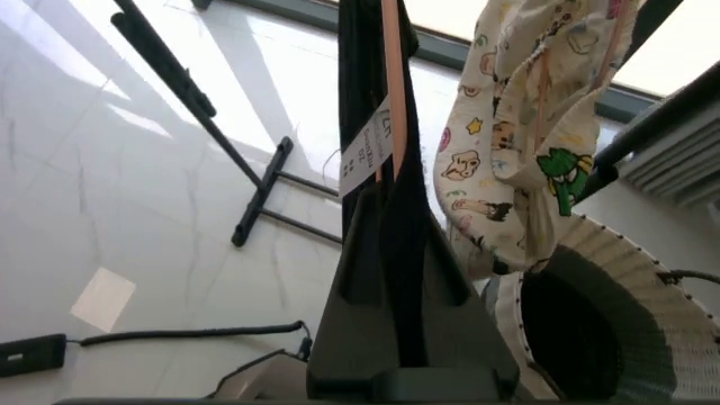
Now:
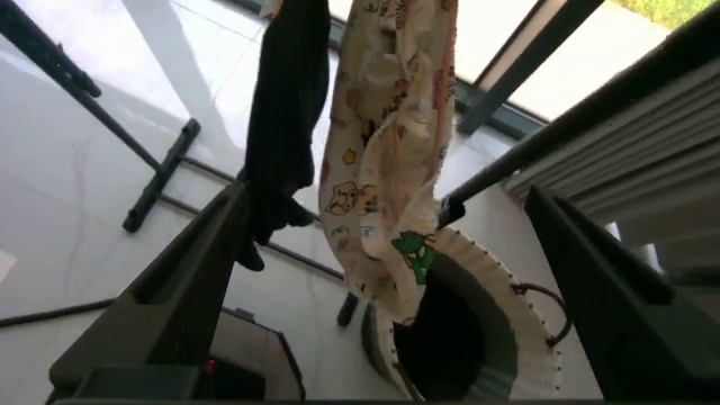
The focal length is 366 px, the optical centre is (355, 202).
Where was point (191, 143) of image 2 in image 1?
[286, 159]
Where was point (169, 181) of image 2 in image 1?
[269, 196]
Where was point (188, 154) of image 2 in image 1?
[284, 170]
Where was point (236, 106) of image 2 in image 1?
[325, 120]
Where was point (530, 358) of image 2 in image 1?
[691, 361]
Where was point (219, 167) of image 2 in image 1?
[313, 179]
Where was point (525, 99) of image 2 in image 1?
[631, 80]
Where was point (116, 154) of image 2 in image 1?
[221, 176]
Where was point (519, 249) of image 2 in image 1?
[644, 242]
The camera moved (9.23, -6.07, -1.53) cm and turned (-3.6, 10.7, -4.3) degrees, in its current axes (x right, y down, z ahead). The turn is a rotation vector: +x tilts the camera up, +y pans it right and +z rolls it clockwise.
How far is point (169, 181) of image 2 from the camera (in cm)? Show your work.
In image 1: (269, 196)
Lens distortion: small
Without the rotation = (269, 196) rotated by (3.6, -10.7, 4.3) degrees = (194, 162)
Disparity in x = 194 - 169 = 25 px
Pixels from centre = 194 - 355 = -161 px
Depth = (focal length * move right - pixels from centre * move ahead) / disparity = (366 * 9.23 - (-161) * (-1.53)) / 25 = (3378.18 - 246.33) / 25 = 3131.85 / 25 = 125.3 cm
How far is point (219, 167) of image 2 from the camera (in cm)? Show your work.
In image 1: (313, 179)
Lens distortion: small
Without the rotation = (313, 179) rotated by (3.6, -10.7, 4.3) degrees = (244, 148)
Disparity in x = 244 - 219 = 25 px
Pixels from centre = 244 - 355 = -111 px
Depth = (focal length * move right - pixels from centre * move ahead) / disparity = (366 * 9.23 - (-111) * (-1.53)) / 25 = (3378.18 - 169.83) / 25 = 3208.35 / 25 = 128.3 cm
